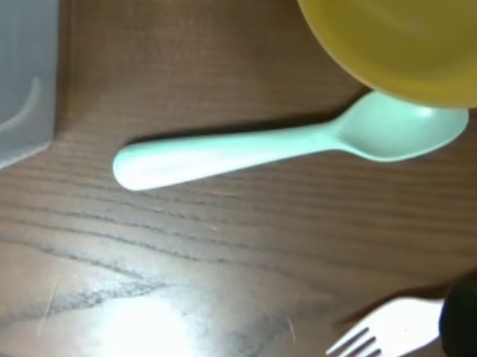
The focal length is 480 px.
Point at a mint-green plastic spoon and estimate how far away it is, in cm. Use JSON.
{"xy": [386, 131], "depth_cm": 21.2}
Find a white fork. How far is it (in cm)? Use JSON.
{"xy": [397, 329], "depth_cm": 22.3}
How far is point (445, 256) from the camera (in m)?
0.22
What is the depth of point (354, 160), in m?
0.22
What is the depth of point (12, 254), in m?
0.24
